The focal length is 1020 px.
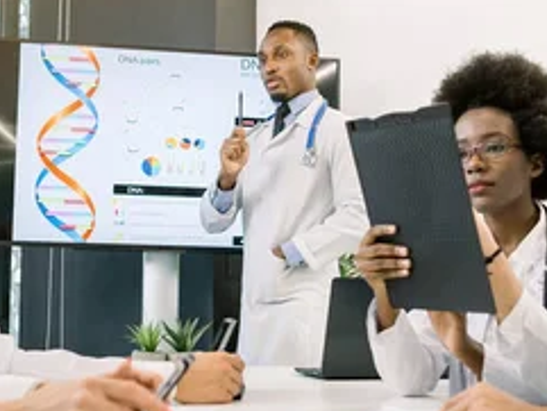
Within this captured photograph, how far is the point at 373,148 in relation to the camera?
1.59 meters

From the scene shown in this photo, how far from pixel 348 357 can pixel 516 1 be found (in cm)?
229

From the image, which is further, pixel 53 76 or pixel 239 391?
pixel 53 76

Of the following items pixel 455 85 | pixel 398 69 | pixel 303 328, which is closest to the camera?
pixel 455 85

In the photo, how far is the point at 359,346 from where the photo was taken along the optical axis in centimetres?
203

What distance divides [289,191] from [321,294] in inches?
15.3

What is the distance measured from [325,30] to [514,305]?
2.81 metres

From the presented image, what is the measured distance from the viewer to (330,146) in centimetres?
349

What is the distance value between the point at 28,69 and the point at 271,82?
0.92m

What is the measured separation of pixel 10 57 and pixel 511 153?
7.25 feet

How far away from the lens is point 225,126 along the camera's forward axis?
12.7 ft

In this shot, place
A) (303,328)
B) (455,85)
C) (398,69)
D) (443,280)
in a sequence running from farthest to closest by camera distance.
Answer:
(398,69) → (303,328) → (455,85) → (443,280)

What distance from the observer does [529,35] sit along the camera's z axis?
3.86 m

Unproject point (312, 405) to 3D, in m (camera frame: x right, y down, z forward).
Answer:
(0.06, 0.30, 1.55)

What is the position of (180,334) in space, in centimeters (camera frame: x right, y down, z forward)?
(-19, 27, 213)

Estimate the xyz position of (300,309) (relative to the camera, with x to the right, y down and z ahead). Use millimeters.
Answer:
(90, 343, 3341)

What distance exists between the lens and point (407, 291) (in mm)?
1644

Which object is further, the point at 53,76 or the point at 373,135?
the point at 53,76

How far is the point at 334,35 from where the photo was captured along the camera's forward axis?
13.9 feet

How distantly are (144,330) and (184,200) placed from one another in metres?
1.73

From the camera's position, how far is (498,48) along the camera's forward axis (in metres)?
3.92

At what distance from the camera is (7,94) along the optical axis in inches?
147

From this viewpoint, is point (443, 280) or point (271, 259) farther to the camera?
point (271, 259)
